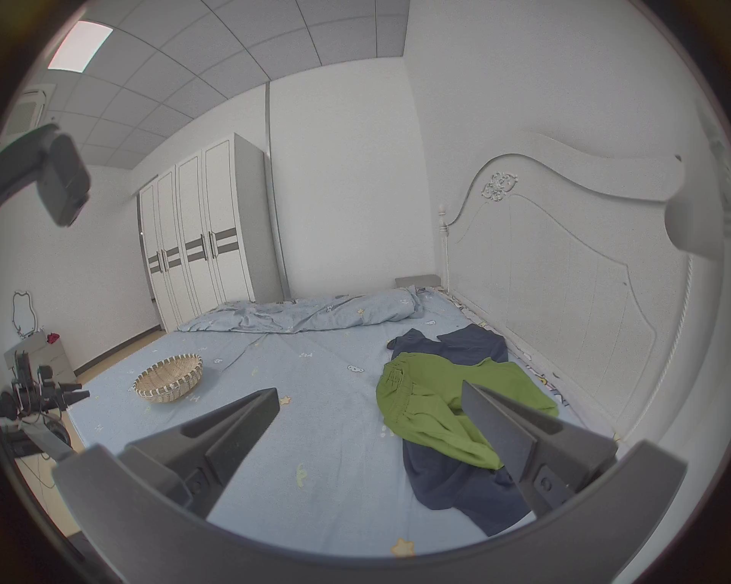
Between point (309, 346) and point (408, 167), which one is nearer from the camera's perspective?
point (309, 346)

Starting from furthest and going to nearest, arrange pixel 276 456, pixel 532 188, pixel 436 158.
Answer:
pixel 436 158, pixel 532 188, pixel 276 456

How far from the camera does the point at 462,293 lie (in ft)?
3.451

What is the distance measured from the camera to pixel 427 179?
64.28 inches

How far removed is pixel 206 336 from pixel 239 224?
92.2cm

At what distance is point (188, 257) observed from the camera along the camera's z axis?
4.879 ft

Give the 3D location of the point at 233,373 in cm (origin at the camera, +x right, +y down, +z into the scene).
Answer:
(-47.9, 29.6, 60.8)

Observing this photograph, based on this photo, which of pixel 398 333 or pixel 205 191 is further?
pixel 205 191

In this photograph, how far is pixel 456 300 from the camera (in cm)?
109.9

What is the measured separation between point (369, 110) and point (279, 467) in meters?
2.498

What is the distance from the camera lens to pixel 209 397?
1.563ft

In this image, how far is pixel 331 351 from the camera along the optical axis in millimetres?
728

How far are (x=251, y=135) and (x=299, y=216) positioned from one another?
1140mm

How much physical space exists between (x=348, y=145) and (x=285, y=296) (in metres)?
1.682

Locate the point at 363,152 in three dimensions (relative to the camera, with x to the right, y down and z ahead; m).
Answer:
(-0.017, -1.348, 1.657)

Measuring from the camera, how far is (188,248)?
1467 mm

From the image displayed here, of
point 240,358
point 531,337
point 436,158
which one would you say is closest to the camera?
point 531,337

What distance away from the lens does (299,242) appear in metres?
1.915

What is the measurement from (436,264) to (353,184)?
1.117m

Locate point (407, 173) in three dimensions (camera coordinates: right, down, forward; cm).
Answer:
(41.1, -113.6, 168.0)

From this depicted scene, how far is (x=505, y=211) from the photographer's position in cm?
55.4

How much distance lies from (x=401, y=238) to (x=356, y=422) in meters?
1.696
